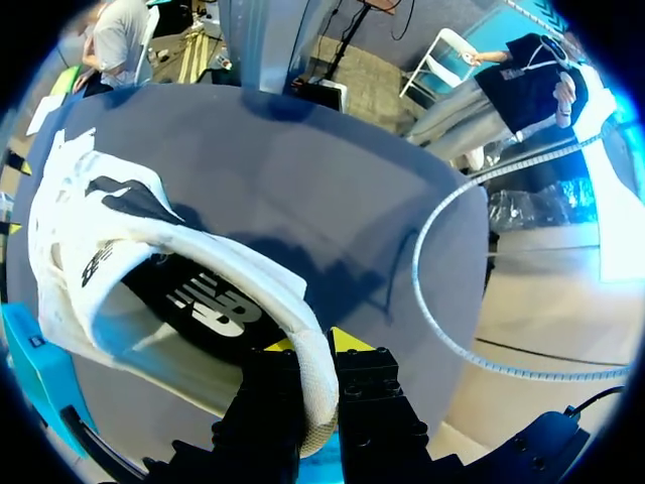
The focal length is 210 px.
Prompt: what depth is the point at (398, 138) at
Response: 15.8 inches

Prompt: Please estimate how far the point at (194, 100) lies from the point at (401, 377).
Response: 27.7 inches

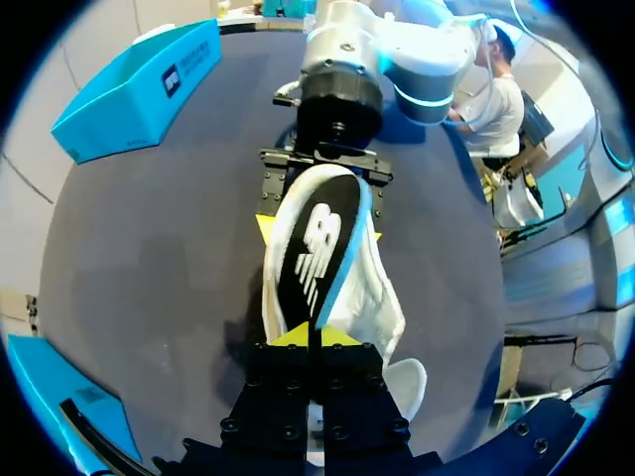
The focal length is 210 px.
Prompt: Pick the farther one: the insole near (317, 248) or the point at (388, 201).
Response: the point at (388, 201)

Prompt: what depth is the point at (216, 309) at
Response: 8.0 inches

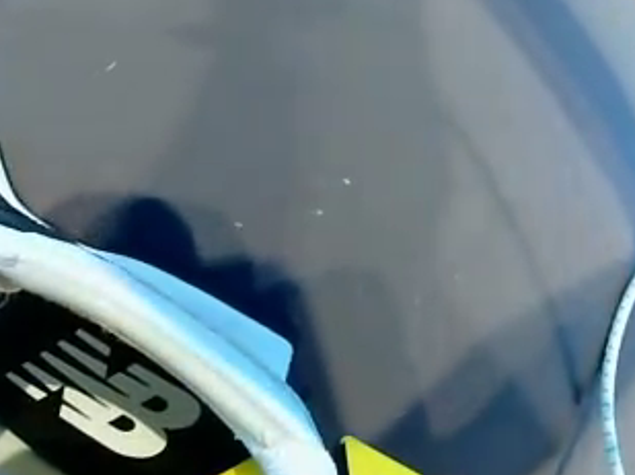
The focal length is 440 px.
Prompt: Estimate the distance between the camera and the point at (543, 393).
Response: 8.7 inches

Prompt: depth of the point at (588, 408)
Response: 9.3 inches

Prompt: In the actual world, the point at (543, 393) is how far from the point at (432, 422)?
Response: 3.3 inches

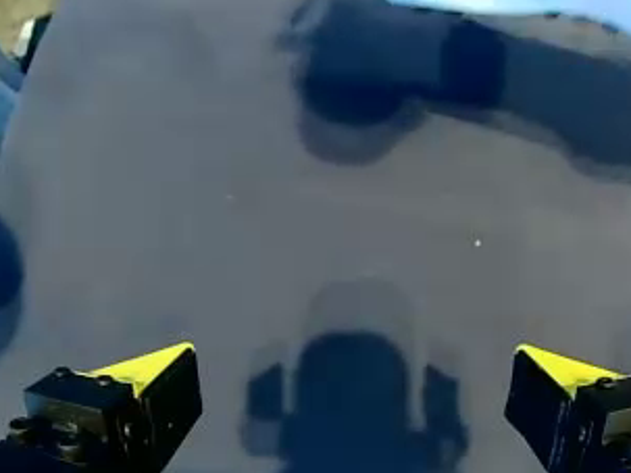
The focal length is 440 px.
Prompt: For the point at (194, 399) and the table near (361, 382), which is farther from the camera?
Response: the table near (361, 382)

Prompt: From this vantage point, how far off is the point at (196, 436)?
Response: 10.2 inches

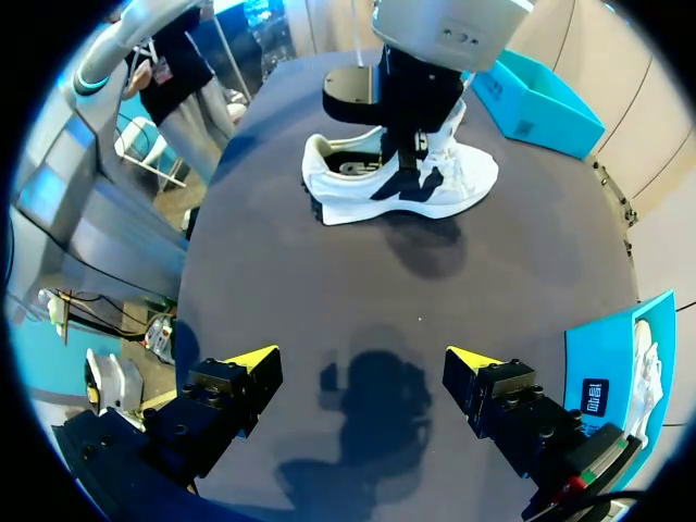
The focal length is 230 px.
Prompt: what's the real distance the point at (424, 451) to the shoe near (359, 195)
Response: 13.4 inches

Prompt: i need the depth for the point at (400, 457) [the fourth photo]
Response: 9.6 inches

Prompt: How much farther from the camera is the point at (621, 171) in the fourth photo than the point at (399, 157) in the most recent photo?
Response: 2.5 inches

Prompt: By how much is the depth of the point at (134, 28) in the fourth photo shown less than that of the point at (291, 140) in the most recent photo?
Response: 2.9 inches

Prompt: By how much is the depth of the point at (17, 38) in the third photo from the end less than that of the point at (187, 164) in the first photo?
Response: 5.3 inches

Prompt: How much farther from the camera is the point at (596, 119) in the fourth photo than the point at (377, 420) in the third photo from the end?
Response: 3.2 inches

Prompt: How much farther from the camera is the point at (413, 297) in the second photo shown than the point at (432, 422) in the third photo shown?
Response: 1.9 inches

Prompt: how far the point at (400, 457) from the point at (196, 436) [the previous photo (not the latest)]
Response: 5.1 inches

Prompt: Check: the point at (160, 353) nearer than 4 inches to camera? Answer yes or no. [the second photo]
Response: no

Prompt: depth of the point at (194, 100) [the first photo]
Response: 11.4 inches

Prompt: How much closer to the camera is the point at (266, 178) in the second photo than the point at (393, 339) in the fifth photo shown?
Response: 3.2 inches

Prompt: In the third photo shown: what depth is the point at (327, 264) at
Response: 7.4 inches

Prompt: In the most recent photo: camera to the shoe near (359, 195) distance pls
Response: 10.6 inches

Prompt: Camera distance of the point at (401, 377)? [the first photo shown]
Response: 14.3 inches

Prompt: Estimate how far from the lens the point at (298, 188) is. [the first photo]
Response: 13.2 inches

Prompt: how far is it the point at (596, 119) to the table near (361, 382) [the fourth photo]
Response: 9.8 inches

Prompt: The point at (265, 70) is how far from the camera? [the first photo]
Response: 20.3 inches

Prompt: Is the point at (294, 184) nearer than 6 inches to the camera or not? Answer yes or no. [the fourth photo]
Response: no

